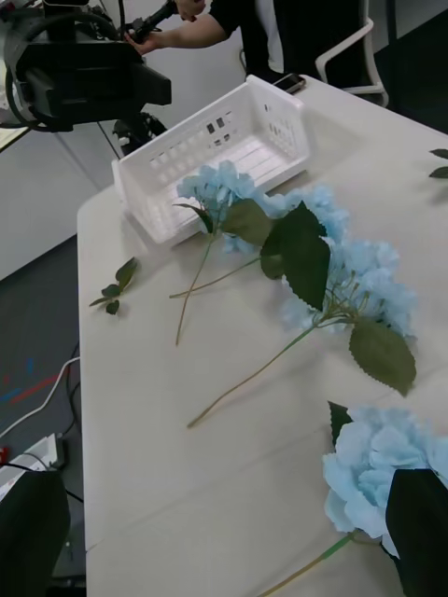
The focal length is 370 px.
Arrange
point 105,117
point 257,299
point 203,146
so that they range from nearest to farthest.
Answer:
point 105,117
point 257,299
point 203,146

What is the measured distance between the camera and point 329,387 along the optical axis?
425mm

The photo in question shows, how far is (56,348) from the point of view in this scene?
1869 mm

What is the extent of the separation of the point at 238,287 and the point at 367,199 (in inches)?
9.93

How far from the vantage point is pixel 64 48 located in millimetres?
308

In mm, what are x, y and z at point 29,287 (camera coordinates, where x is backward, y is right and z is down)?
(-2371, -1232, -78)

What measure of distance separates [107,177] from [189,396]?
205.7 cm

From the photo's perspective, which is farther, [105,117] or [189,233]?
[189,233]

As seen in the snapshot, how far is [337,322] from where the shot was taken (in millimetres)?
453

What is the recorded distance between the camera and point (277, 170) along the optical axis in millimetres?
669

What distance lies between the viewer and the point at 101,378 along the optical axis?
1.941ft

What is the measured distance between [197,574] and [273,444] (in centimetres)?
14.8

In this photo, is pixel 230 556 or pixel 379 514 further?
pixel 230 556

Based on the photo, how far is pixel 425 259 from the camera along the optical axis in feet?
1.56

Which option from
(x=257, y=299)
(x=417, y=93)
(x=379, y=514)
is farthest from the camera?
(x=417, y=93)

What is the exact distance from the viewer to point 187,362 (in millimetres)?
538

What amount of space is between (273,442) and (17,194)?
7.414 ft

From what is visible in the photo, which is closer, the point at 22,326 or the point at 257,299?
the point at 257,299

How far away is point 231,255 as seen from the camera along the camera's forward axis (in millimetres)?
644

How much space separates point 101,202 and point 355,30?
1.01 m

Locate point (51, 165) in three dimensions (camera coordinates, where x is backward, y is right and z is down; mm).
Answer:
(-2091, -960, -772)

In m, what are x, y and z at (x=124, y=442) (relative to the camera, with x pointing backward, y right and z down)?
(-0.498, -0.129, 0.195)

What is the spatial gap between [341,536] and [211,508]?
0.14m
